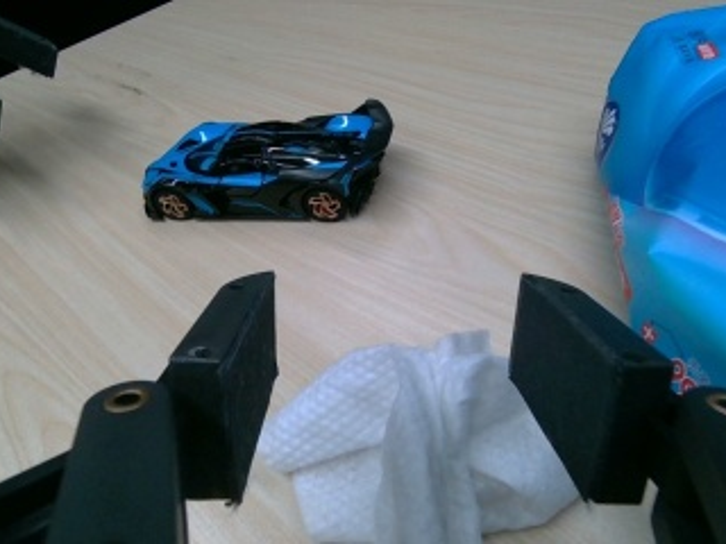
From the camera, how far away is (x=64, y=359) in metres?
0.218

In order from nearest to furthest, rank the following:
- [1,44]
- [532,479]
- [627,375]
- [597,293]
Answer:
[627,375]
[532,479]
[597,293]
[1,44]

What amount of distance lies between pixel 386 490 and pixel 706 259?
0.372 ft

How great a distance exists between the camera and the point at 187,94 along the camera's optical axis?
0.397m

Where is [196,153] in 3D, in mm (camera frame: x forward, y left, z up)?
(276, 95, 68)

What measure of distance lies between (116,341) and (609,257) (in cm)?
22.3

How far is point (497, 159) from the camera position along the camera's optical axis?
0.275m

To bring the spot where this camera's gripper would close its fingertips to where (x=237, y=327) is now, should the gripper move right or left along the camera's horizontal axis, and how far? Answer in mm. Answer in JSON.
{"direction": "left", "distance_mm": 25}

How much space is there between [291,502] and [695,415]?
13.2cm

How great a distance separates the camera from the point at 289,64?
1.338 ft

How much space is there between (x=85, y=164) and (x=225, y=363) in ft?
1.103

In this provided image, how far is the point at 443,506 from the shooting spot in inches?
5.72

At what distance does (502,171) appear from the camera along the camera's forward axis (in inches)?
10.57

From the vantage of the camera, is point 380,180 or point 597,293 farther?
point 380,180

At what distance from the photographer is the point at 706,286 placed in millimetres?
137

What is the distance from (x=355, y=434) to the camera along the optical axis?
0.535 ft

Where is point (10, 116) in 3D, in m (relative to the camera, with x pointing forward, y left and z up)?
(0.418, 0.309, 0.136)

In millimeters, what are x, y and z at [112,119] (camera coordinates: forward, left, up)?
(383, 200, 122)

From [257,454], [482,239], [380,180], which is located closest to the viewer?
[257,454]

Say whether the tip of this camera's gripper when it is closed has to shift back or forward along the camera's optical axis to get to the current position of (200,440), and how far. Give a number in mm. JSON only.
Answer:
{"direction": "back", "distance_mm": 43}

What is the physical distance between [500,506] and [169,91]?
15.55 inches

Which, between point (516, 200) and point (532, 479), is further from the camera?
point (516, 200)

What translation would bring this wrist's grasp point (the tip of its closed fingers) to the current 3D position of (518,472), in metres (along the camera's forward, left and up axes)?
(0.036, -0.041, -0.051)

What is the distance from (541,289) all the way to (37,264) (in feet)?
0.912

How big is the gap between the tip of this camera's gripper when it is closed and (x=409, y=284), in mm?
110

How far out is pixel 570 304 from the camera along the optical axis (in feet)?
0.280

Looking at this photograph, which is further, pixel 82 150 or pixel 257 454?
pixel 82 150
